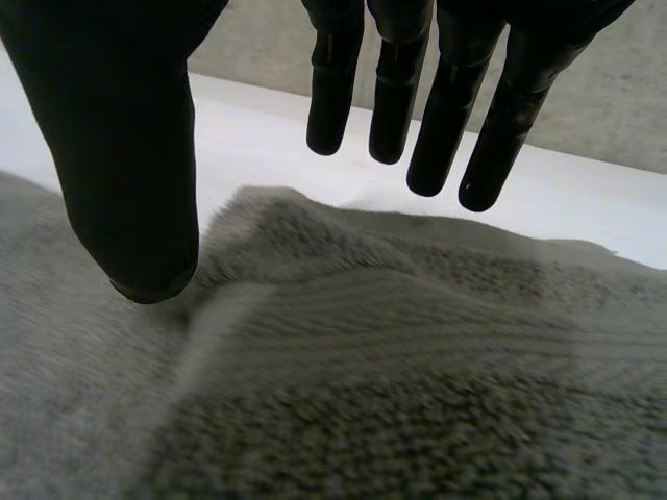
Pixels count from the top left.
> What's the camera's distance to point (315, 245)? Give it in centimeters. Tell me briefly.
From where the picture was taken, point (315, 245) is about 16.1cm away.
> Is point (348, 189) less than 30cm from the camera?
Yep.
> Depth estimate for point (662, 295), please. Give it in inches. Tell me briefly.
The z-distance from the camera to point (662, 295) is 6.5in.
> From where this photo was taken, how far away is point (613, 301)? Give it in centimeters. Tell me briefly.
Along the camera's viewing axis, point (613, 301) is 15.8cm out.
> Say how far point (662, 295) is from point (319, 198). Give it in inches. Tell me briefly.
Point (319, 198) lies at a distance from point (662, 295) of about 6.4in.
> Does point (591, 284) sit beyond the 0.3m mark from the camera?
Nope.
